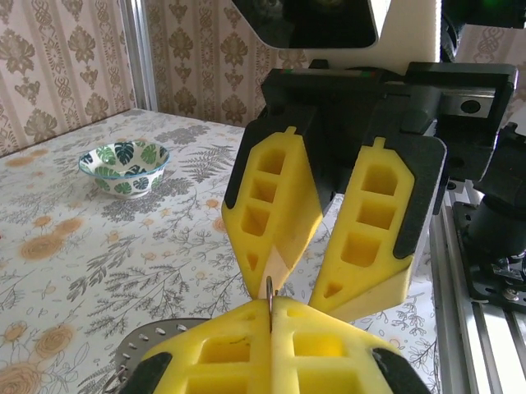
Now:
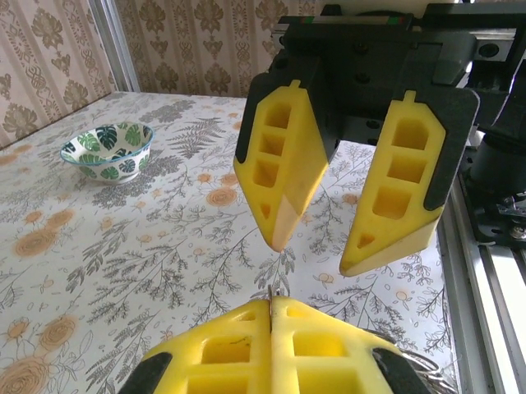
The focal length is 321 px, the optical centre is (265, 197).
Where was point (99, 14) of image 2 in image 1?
[131, 36]
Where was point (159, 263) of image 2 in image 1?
[161, 282]
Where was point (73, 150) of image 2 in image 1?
[90, 161]
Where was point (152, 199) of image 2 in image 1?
[160, 218]
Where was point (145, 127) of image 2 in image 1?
[161, 148]
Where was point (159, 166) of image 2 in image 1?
[170, 186]
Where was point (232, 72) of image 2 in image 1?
[248, 104]
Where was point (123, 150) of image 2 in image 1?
[137, 167]
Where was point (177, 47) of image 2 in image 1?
[199, 75]
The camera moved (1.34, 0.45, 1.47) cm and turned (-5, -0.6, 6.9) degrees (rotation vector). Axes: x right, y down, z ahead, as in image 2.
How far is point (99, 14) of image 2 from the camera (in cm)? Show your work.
Same point in image 1: (131, 36)
Lens distortion: small
Without the rotation = (131, 36) rotated by (5, 0.6, -6.9) degrees = (108, 18)
Disparity in x = 108 - 99 = 9 px, too small to triangulate
Depth ≈ 71.7 cm
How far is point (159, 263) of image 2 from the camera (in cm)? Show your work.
Same point in image 1: (161, 282)
Lens distortion: small
Without the rotation = (161, 282) rotated by (5, 0.6, -6.9) degrees = (176, 264)
Disparity in x = 176 - 159 = 17 px
Pixels from centre = 176 - 265 = -89 px
Depth = (focal length * move right - pixels from centre * move ahead) / disparity = (321 * 1.34 - (-89) * 1.47) / 17 = (430.14 - (-130.83)) / 17 = 560.97 / 17 = 33.0 cm
